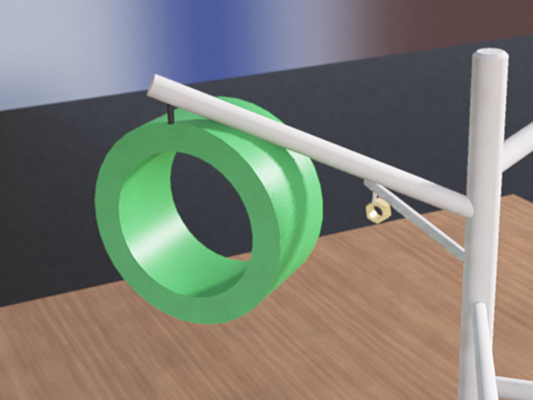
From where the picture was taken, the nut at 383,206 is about 60.2 centimetres away.
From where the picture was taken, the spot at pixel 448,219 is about 125.5 centimetres away.
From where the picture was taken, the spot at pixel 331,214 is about 340.5 centimetres away.
